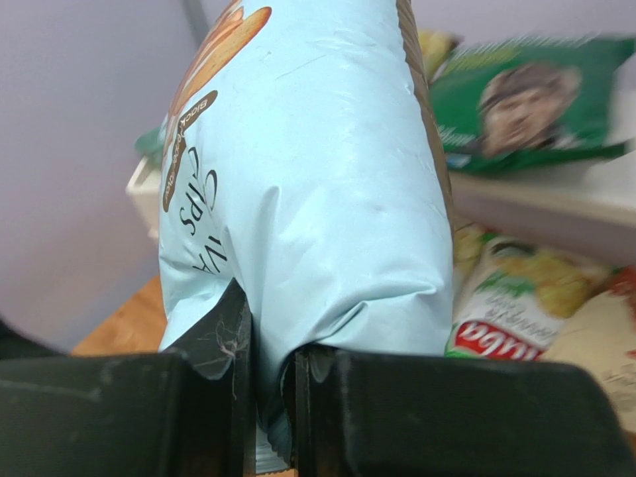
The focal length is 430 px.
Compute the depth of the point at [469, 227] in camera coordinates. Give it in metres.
0.673
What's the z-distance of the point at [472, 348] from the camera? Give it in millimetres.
518
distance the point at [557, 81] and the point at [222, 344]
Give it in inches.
16.2
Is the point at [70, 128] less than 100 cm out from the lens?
Yes.
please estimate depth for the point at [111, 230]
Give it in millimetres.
842
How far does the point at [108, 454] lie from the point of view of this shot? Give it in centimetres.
2.9
